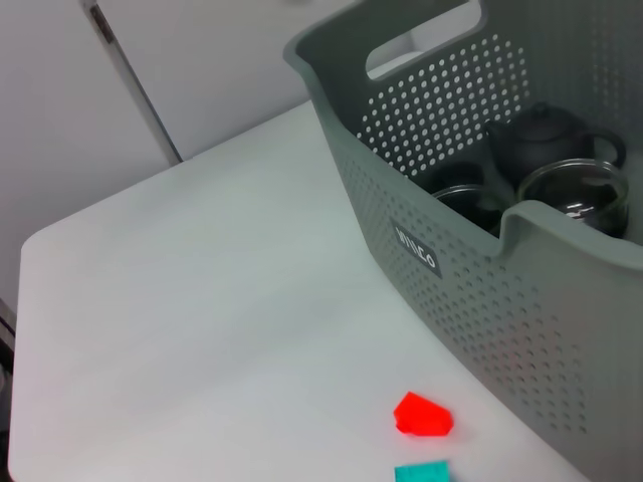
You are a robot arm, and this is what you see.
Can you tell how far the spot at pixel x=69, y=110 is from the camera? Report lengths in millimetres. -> Looks like 749 millimetres.
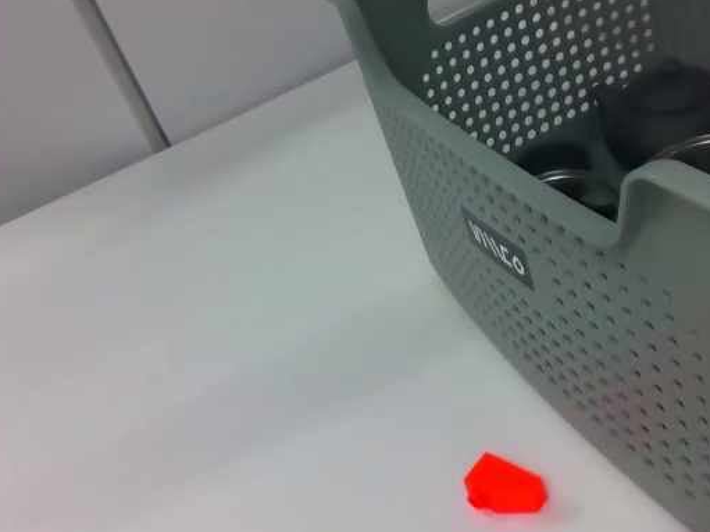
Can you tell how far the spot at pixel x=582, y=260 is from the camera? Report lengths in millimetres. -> Looks like 294 millimetres.
